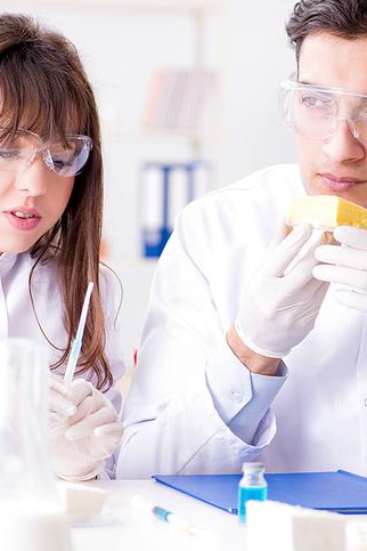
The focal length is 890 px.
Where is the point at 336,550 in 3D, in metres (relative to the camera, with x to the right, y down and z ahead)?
(0.16, 0.28, 0.92)

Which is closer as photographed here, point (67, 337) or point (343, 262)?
point (343, 262)

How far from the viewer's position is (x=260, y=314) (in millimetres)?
1541

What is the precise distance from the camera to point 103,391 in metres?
1.85

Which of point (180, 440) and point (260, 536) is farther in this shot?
point (180, 440)

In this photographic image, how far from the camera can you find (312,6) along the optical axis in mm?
1829

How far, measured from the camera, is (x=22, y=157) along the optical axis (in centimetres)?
165

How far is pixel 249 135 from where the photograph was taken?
4525mm

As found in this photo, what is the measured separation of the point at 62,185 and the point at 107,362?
40cm

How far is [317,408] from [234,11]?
3.14 m

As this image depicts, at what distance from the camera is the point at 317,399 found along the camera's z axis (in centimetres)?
176

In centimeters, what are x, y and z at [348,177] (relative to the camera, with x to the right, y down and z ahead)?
(32, -19, 171)

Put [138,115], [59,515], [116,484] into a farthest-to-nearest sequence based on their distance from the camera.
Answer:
[138,115] → [116,484] → [59,515]

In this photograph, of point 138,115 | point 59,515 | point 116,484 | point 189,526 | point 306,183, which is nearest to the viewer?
point 59,515

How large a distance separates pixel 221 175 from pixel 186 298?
7.11 feet

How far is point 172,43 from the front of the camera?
444 cm

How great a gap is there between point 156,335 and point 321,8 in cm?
75

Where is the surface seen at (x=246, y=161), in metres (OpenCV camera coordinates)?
(0.33, -0.59, 4.54)

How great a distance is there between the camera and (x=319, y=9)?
179cm

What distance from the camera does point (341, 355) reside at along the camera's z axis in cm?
178

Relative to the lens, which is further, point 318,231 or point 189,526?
point 318,231

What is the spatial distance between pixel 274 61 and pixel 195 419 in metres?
3.22

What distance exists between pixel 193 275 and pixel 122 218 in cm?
252
